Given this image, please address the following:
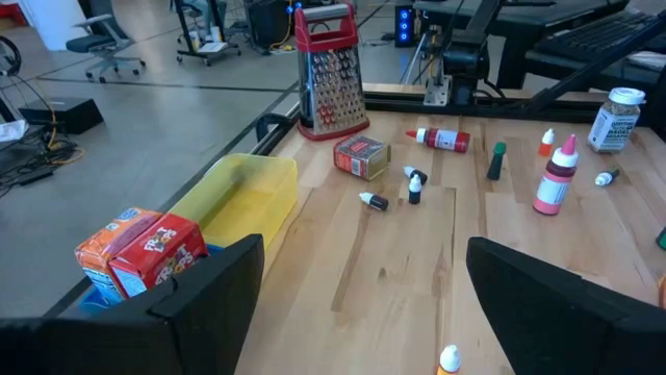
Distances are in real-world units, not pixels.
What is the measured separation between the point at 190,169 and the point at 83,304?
5.622 ft

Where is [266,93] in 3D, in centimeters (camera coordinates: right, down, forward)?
(-54.5, -78.2, 267.2)

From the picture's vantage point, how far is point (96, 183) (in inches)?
75.67

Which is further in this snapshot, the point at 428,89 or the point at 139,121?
the point at 139,121

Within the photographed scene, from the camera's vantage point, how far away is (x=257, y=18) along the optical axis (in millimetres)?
2684

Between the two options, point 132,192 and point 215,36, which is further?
point 215,36

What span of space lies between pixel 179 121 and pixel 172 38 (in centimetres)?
201.0

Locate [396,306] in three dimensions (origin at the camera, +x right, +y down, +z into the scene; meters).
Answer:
(0.064, 0.120, 0.350)

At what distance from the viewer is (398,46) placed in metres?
2.290

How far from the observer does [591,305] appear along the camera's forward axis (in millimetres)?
63

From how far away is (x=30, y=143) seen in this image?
2.298 metres

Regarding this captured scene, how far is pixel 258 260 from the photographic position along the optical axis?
10.2 centimetres

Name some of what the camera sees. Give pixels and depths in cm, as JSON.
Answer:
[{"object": "red handle", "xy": [325, 44], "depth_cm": 55.6}]

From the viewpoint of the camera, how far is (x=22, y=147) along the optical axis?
226.9cm

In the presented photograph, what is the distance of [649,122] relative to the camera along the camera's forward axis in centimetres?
53.7

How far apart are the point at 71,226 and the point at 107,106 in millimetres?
1421

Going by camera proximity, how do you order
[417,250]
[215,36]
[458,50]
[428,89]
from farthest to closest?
[215,36], [428,89], [458,50], [417,250]

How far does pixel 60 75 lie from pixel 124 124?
1599 millimetres
